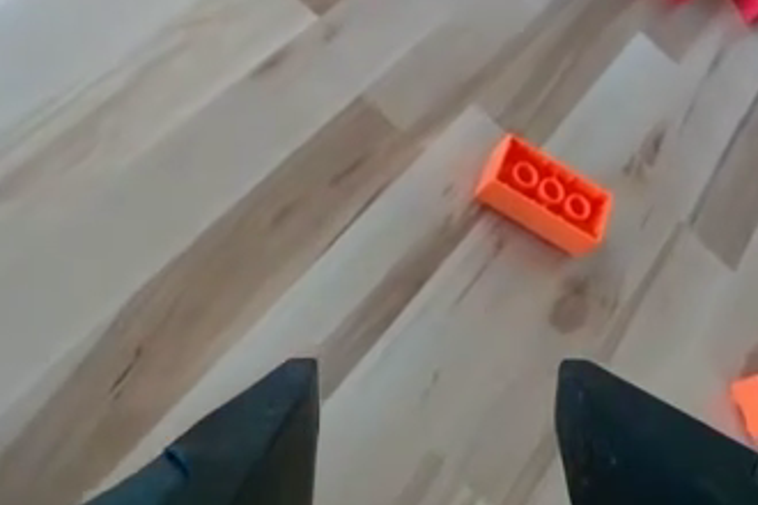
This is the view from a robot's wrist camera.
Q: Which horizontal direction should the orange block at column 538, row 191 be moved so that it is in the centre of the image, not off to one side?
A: Left
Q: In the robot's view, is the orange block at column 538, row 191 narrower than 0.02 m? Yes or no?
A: No
